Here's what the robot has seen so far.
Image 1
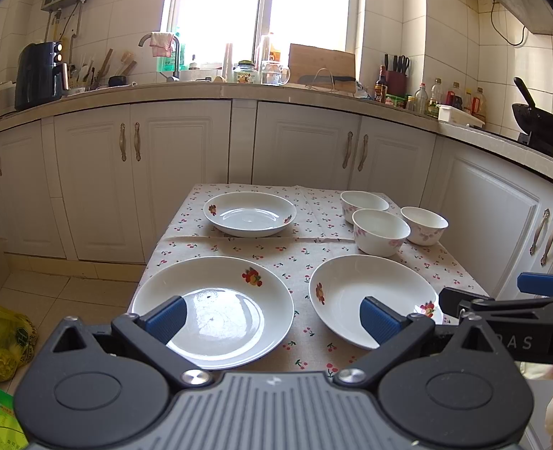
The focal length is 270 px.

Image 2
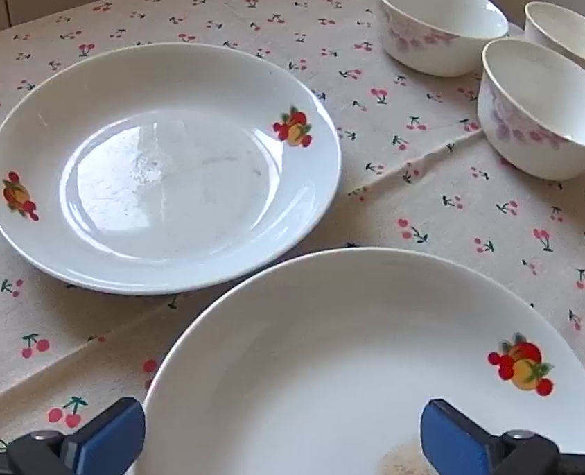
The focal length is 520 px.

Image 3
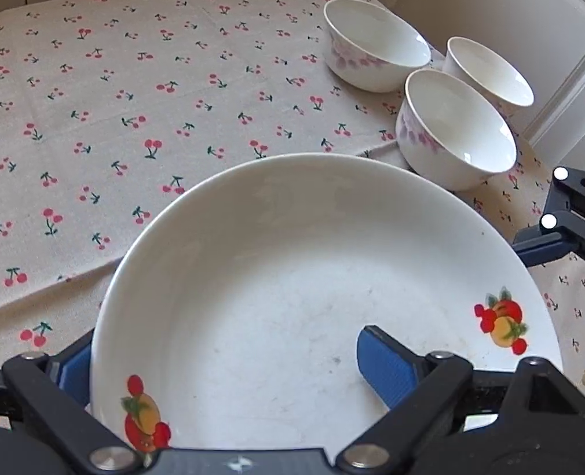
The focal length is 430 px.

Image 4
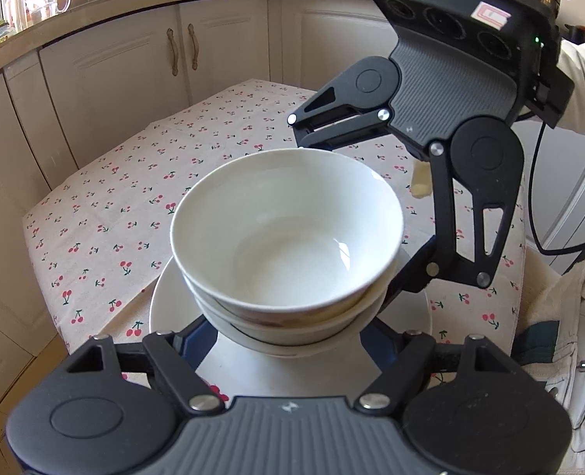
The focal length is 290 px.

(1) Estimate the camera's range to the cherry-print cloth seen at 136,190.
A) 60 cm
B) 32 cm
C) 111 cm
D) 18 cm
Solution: B
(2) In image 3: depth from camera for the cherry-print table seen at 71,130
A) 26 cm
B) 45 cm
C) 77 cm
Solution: A
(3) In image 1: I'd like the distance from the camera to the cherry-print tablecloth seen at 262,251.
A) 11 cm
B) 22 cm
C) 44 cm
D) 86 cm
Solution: C
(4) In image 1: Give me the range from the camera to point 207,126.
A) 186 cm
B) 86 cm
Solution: B
